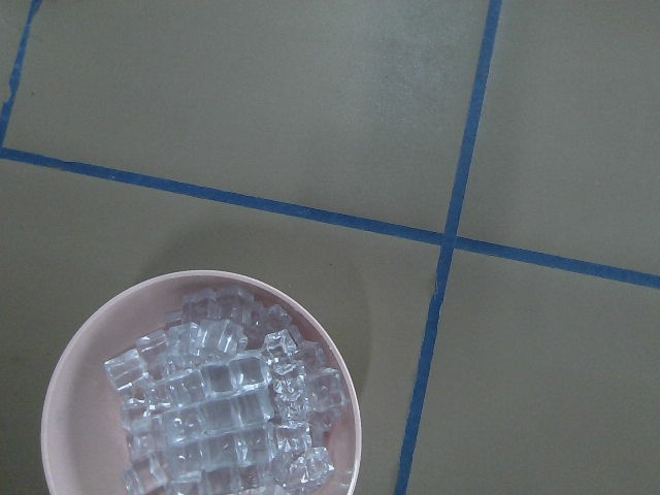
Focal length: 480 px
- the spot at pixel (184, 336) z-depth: 33.5cm.
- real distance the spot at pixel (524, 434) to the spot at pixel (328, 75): 33.2cm.
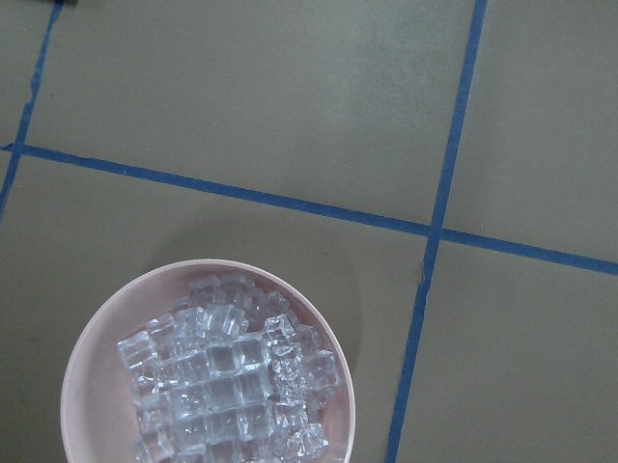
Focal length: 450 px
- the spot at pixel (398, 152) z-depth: 40.0cm.
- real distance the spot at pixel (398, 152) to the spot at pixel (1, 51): 40.6cm.
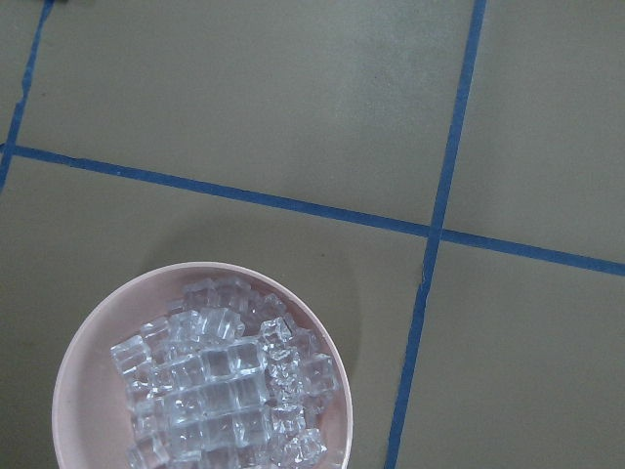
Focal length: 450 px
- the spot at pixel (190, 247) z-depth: 40.5cm.
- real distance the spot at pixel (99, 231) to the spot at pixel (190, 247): 8.8cm.
